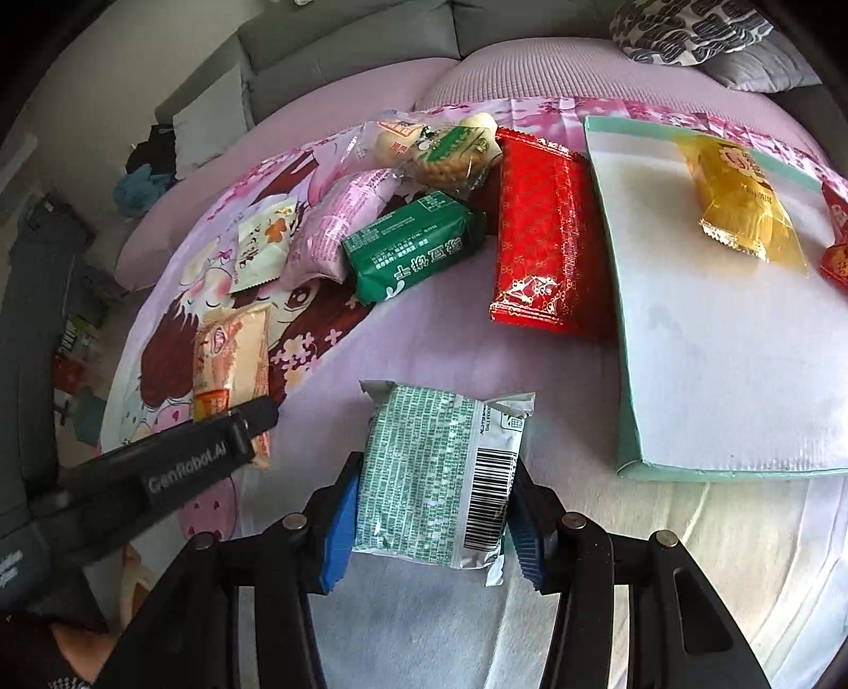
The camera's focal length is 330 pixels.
For the red packet @ <555, 283> to have a smaller x coordinate than the dark green packet @ <422, 238>, which way must the x-axis increase across the image: right or left?

Left

Which direction should the pale green biscuit packet @ <440, 453> be pushed, away from the camera or toward the camera, so it ends up the same distance from the lens as the dark green packet @ <422, 238>?

Away from the camera

Splitting the image with a vertical line between the dark green packet @ <422, 238> and the red packet @ <555, 283>, is the dark green packet @ <422, 238> in the right or left part?

Left

Scrolling through this picture from its lower end, which of the pale green biscuit packet @ <440, 453> or the dark green packet @ <422, 238> do you come across first?

The pale green biscuit packet

